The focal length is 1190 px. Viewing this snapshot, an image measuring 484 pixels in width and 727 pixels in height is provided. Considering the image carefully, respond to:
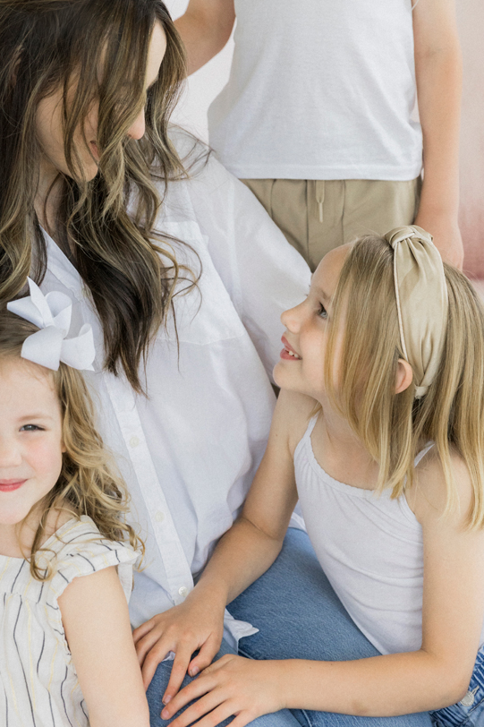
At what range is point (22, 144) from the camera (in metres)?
1.47

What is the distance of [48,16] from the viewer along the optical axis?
141cm

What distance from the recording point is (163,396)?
64.2 inches

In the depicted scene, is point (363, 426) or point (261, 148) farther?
point (261, 148)

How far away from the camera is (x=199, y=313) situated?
5.47 ft

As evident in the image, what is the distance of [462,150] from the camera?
11.6 feet

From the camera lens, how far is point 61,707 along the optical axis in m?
1.46

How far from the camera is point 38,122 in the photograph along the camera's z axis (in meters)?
1.48

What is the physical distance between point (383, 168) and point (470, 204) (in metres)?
1.65

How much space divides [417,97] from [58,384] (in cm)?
95

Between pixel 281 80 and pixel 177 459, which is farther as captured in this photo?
pixel 281 80

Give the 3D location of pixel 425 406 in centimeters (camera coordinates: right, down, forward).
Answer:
(23, 5, 151)

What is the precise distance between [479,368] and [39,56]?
66cm

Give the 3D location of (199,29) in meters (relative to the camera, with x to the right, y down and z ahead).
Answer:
(-0.08, -0.60, 2.14)

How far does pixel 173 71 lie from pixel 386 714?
87 cm

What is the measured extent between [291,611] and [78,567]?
361mm

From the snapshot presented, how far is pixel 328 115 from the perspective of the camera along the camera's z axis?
1.96 m

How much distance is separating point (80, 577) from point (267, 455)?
0.36 m

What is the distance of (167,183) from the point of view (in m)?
1.68

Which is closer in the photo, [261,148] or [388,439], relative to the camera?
[388,439]

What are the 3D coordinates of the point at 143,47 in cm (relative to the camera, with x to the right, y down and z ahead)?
(-12, -38, 144)
